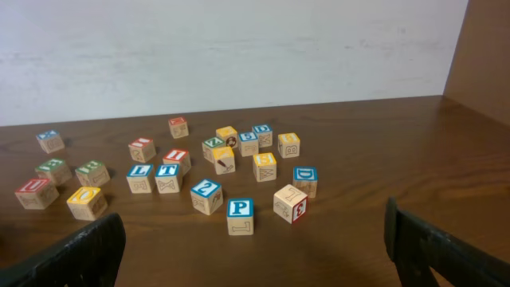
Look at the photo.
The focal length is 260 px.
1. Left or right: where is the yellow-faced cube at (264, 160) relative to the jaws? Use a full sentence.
With the gripper as reference, the yellow-faced cube at (264, 160) sits to the right.
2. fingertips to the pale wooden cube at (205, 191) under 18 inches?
Yes.
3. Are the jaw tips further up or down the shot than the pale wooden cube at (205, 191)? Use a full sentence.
The jaw tips are further down in the shot.
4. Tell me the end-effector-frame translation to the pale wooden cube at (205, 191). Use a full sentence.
You'd move 2.4 inches to the left, 4.7 inches down and 7.8 inches forward.
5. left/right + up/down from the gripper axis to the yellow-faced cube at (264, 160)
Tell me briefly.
It's 0.6 inches to the right and 4.4 inches down.
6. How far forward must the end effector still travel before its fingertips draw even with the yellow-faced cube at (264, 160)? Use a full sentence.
Measured along the approach axis, the fingertips are short of the yellow-faced cube at (264, 160) by 10.4 inches.
